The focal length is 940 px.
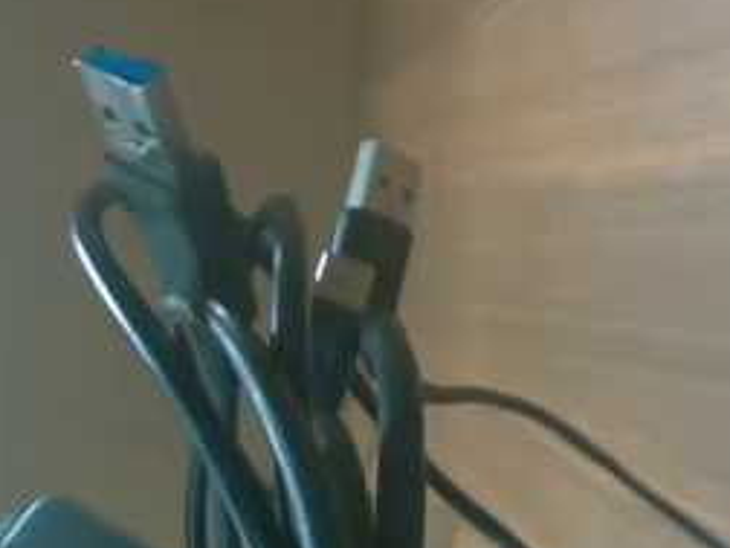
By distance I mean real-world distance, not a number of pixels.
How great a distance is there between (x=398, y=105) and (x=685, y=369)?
1.541ft

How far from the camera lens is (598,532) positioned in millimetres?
464

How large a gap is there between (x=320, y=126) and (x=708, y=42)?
1.952 ft

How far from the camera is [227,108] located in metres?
0.937

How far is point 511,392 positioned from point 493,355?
0.115 ft

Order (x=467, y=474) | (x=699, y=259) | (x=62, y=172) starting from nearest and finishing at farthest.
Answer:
(x=699, y=259), (x=467, y=474), (x=62, y=172)

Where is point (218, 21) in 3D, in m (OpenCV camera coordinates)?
(-0.141, -0.241, 0.929)

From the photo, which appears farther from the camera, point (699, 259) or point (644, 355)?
point (644, 355)

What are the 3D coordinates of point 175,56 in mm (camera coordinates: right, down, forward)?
(-183, -208, 925)

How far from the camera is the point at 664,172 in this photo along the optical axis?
0.420m

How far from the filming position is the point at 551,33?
1.746 feet

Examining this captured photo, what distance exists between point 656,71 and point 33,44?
66.2 centimetres

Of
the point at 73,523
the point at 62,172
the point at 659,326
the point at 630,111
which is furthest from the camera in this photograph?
the point at 62,172

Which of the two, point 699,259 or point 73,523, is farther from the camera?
point 699,259

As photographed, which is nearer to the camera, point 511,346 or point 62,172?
point 511,346

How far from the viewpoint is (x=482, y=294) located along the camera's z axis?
0.620m

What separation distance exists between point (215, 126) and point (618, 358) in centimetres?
58.4

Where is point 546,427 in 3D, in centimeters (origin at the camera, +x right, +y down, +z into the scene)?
(10.1, 8.6, 52.2)

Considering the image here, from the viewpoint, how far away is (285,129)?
94.9 cm

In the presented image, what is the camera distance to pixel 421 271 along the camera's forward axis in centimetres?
74.4

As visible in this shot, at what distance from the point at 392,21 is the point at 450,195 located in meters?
0.227

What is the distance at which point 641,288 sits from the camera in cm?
43.4

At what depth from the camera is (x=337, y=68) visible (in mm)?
954
